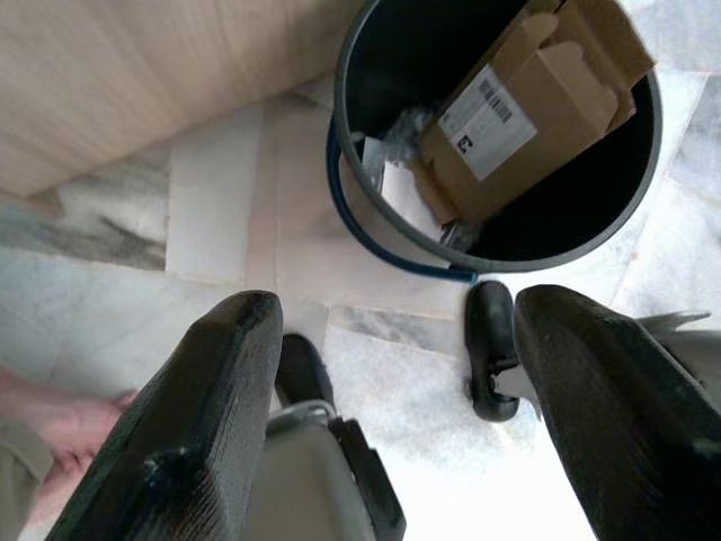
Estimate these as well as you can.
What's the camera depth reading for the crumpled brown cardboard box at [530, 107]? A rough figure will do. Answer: Roughly 451 mm from the viewpoint.
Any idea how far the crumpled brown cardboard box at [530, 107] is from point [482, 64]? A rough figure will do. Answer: Somewhere around 73 mm.
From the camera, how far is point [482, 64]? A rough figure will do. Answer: The camera is 479 mm from point [482, 64].
